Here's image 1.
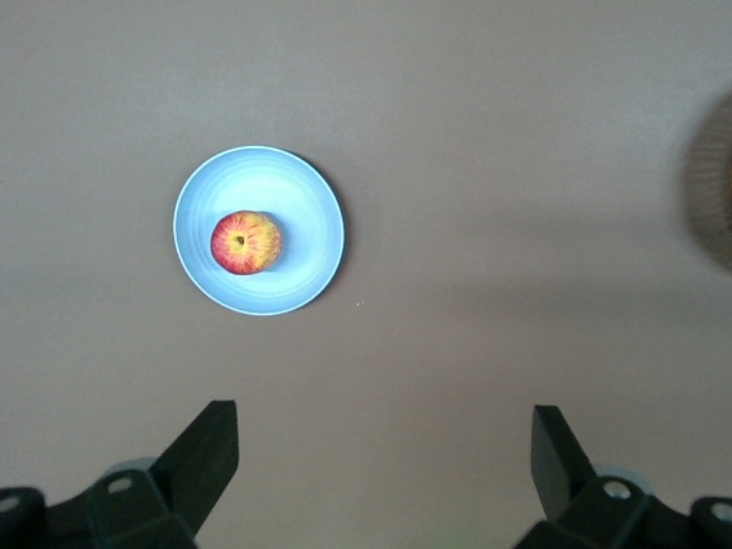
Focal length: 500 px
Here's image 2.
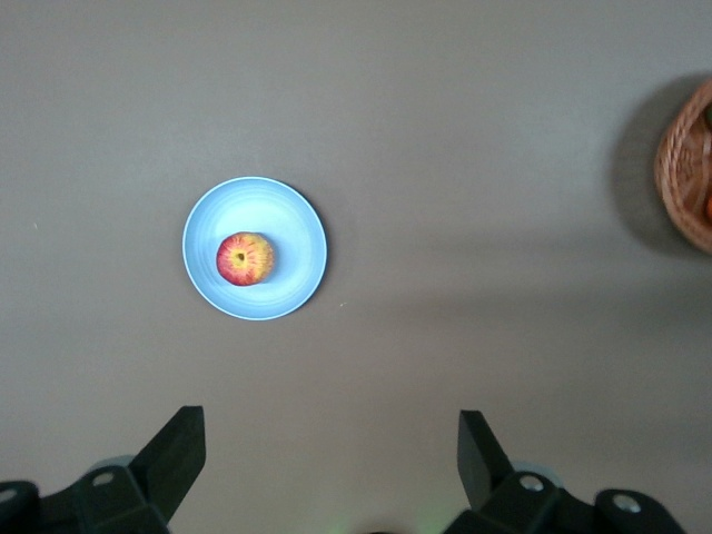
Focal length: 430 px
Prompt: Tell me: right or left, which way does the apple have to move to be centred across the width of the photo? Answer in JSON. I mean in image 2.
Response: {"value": "right"}

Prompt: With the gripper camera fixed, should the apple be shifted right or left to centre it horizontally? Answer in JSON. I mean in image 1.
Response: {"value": "right"}

